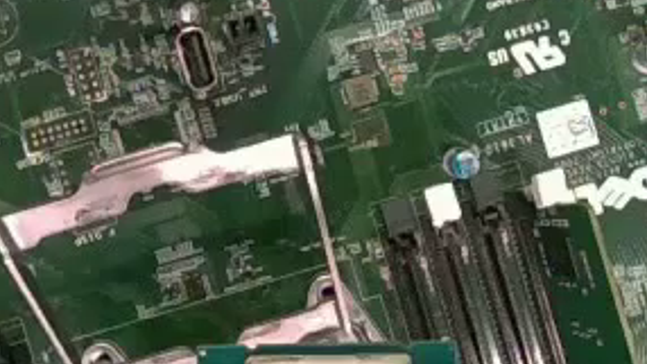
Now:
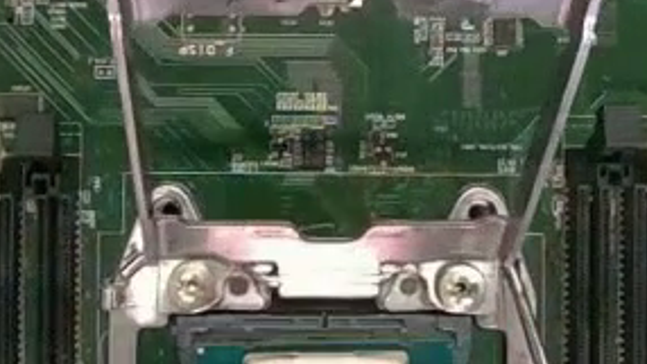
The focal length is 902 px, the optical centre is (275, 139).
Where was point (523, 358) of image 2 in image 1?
out of view
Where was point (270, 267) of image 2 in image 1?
out of view
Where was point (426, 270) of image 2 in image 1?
hidden
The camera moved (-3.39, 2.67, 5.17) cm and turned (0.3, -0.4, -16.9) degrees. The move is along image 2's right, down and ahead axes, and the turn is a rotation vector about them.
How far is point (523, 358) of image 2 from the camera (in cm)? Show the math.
In image 1: out of view, so can't triangulate
Estimated depth ≈ 15.8 cm
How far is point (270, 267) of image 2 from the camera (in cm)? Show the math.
In image 1: out of view, so can't triangulate
Estimated depth ≈ 15.4 cm
